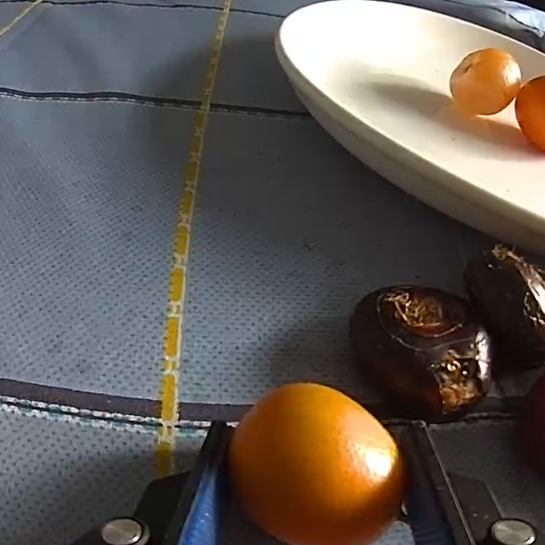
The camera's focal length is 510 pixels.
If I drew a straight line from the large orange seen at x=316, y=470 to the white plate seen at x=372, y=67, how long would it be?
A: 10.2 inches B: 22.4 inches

A

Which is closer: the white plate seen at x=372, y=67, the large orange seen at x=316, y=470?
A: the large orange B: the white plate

A

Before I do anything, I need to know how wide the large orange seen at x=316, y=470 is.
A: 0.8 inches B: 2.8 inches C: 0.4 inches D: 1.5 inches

D

